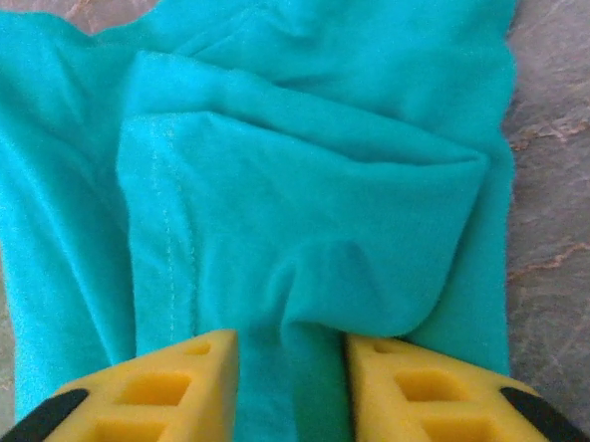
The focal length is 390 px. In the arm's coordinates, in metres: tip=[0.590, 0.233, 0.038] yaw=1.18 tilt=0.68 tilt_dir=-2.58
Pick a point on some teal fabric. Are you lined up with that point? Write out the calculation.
Teal fabric: pixel (271, 158)
Going straight down, the gripper lands at: (291, 346)
Error right in the image ≈ -0.004 m
Error up in the image ≈ 0.044 m
Image right, in the arm's axes = (cos(yaw), sin(yaw)) = (cos(1.18), sin(1.18)) = (0.381, 0.925)
Image up, in the arm's axes = (-sin(yaw), cos(yaw)) = (-0.925, 0.381)
Move = error right × image right + error up × image up = -0.004 × (0.381, 0.925) + 0.044 × (-0.925, 0.381) = (-0.042, 0.013) m
Goal = tip + move = (0.590, 0.233) + (-0.042, 0.013) = (0.548, 0.246) m
Length of the move = √((-0.042)² + 0.013²) = 0.044 m
Lined up (within 0.02 m)? 0.044 ≥ 0.02, so no
